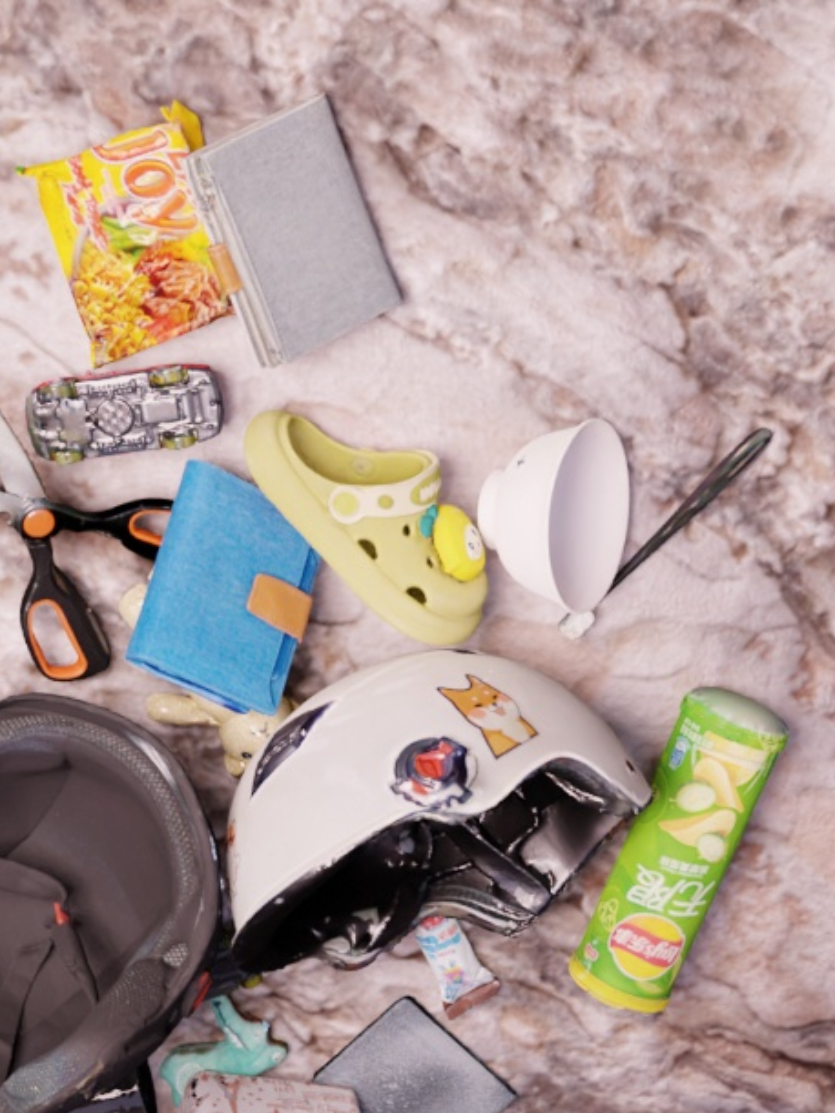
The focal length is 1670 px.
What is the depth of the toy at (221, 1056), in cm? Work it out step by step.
Edges: (167, 1090), (287, 1047)
True size ≈ 9.0 cm
Apparent size = √((287 - 167)² + (1090 - 1047)²) = 127 px
Distance = focal length × true size / apparent size = 1670 × 9.0 / 127 = 118.3 cm
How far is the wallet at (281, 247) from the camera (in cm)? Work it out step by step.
Edges: (253, 123), (335, 341)
True size ≈ 13.5 cm
Apparent size = √((335 - 253)² + (341 - 123)²) = 233 px
Distance = focal length × true size / apparent size = 1670 × 13.5 / 233 = 96.8 cm
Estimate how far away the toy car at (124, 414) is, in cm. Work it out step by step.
Edges: (27, 426), (222, 400)
True size ≈ 11.9 cm
Apparent size = √((222 - 27)² + (426 - 400)²) = 197 px
Distance = focal length × true size / apparent size = 1670 × 11.9 / 197 = 100.9 cm
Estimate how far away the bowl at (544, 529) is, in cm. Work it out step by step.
Edges: (585, 420), (585, 614)
True size ≈ 11.9 cm
Apparent size = 614 - 420 = 194 px
Distance = focal length × true size / apparent size = 1670 × 11.9 / 194 = 102.4 cm
